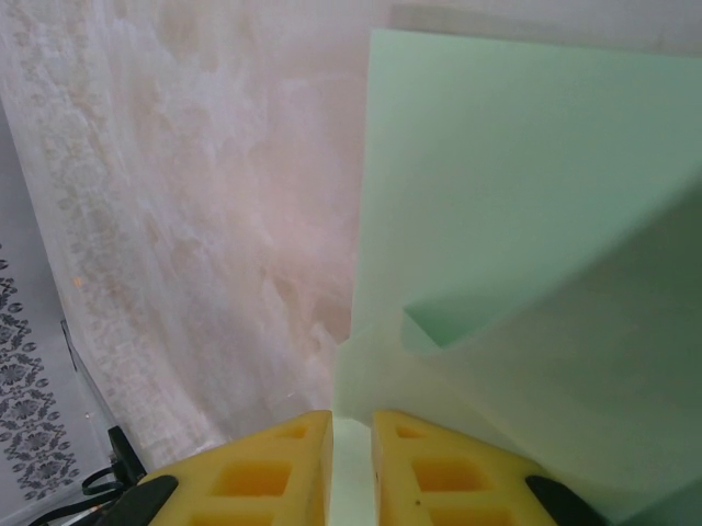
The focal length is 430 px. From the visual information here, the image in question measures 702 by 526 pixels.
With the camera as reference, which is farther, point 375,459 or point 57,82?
point 57,82

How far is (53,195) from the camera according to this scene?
327 millimetres

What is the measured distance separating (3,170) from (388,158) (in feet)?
1.744

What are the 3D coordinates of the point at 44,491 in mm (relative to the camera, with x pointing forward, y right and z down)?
(619, -445, 325)

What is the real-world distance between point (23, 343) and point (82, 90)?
47.4cm

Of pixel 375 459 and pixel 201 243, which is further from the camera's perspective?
pixel 201 243

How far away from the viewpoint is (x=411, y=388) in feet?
0.267

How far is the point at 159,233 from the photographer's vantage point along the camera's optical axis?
0.167 metres

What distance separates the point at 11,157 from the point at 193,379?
414 millimetres

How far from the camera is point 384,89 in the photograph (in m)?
0.069

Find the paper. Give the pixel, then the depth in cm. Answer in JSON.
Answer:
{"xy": [516, 219], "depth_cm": 5.7}

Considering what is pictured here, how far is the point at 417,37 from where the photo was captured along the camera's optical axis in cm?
6.2

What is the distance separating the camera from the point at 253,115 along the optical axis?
0.097 m

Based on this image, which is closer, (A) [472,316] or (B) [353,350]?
(A) [472,316]

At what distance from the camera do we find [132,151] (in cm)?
16.4

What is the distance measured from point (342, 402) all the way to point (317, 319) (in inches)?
0.80

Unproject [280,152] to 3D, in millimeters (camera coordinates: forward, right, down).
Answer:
(94, -16, -25)

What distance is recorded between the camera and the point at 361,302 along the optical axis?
0.087m
